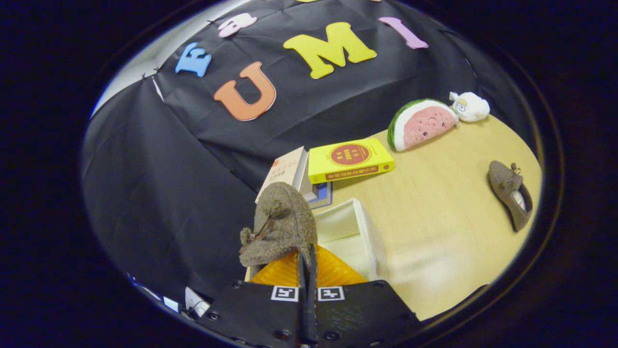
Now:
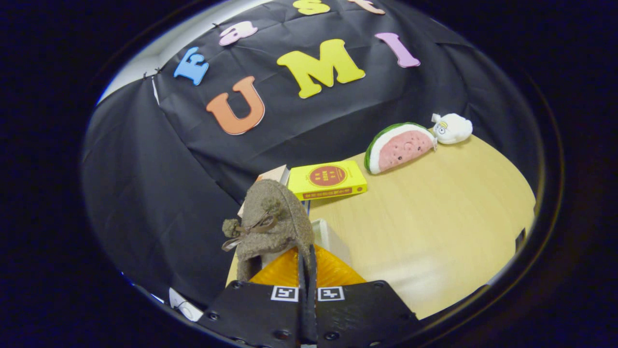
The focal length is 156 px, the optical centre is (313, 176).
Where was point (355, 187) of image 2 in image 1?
[381, 165]
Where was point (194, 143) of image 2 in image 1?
[205, 134]
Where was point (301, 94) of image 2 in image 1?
[313, 75]
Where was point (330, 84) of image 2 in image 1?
[342, 64]
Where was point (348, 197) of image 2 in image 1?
[375, 176]
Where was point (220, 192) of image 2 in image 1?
[236, 181]
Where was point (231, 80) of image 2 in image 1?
[236, 67]
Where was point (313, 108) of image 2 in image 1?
[327, 87]
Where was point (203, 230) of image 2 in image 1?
[219, 222]
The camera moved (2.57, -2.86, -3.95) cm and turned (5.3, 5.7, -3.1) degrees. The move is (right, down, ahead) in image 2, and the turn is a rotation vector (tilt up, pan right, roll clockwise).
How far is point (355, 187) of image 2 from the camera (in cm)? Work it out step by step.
In image 1: (381, 165)
Lens distortion: small
Corrected for the turn = (381, 165) rotated by (-5.3, -5.7, 3.1) degrees = (363, 183)
Disparity in x = 363 - 355 = 8 px, too small to triangulate
Depth by eye ≈ 49.1 cm
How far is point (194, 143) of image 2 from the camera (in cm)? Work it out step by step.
In image 1: (205, 134)
Lens distortion: too large to triangulate
Depth by eye ≈ 75.1 cm
